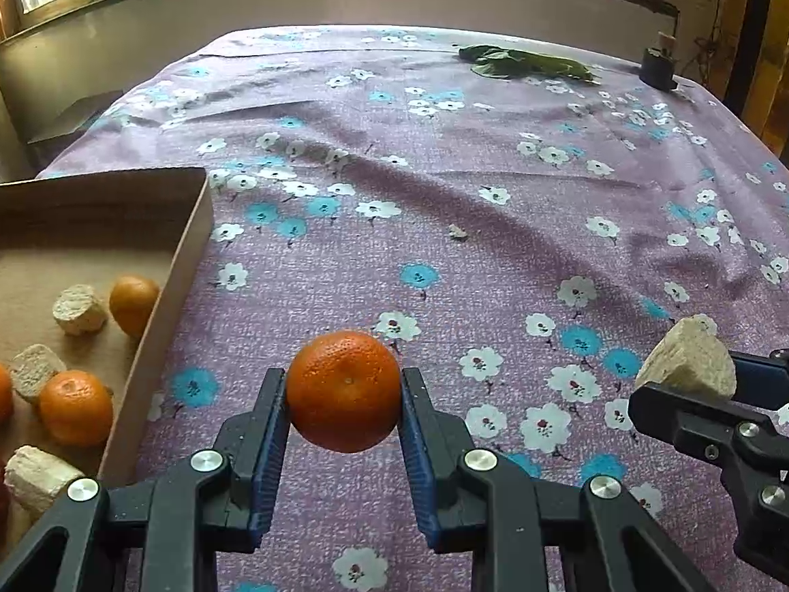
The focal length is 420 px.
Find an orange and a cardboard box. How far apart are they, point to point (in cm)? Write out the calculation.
Orange: pixel (343, 390), depth: about 10.4 cm
Cardboard box: pixel (32, 240), depth: about 25.4 cm
Offset in the image plane: about 24.3 cm
Depth offset = 25.4 - 10.4 = 15.0 cm
Straight-line distance = sqrt(offset in the image plane^2 + depth offset^2) = sqrt(24.3^2 + 15.0^2) = 28.6 cm
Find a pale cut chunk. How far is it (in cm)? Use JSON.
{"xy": [691, 363], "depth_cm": 9.9}
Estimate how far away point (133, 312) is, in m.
0.18
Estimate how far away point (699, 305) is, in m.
0.20
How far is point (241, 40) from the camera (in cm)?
60.4
